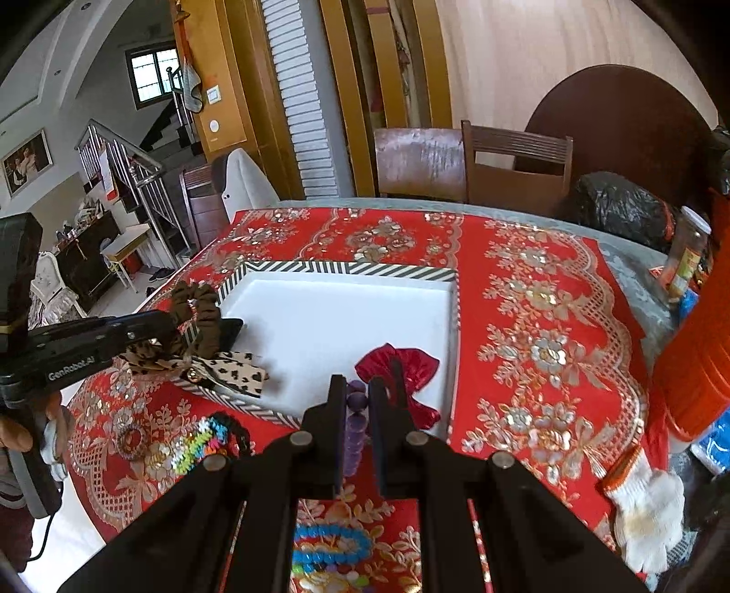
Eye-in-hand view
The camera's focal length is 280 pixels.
The z-distance from the camera to point (365, 328) is 0.334m.
From point (385, 229) to point (386, 416) it is 0.470m.
The distance between the lens and point (321, 98) is 0.904m.
Point (386, 416) is at a depth of 0.094m.
